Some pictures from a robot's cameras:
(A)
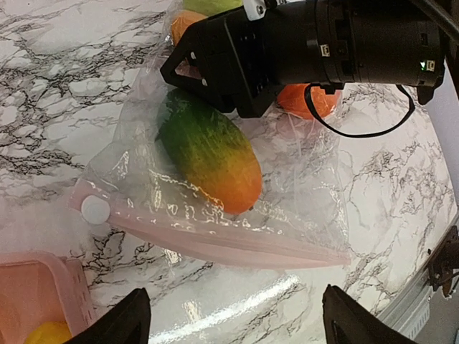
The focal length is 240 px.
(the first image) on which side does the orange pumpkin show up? right
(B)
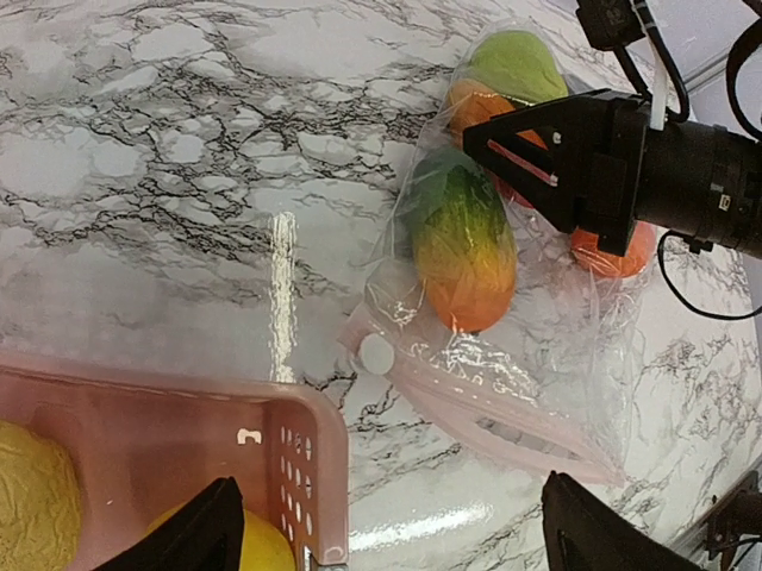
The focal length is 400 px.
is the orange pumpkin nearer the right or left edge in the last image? right
